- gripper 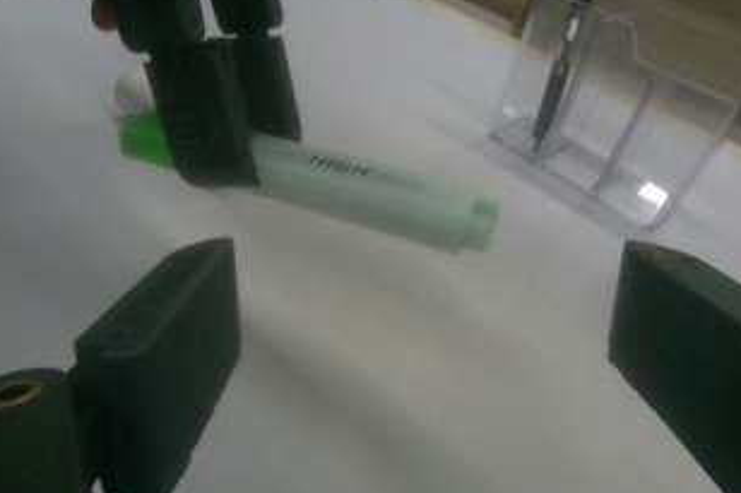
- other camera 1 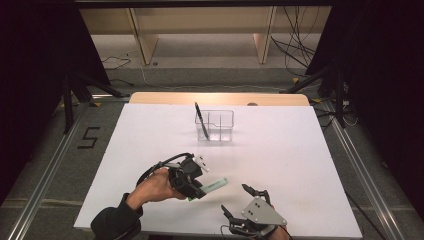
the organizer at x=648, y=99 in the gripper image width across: 4.9 in
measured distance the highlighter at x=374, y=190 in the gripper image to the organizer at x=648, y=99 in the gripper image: 8.2 in
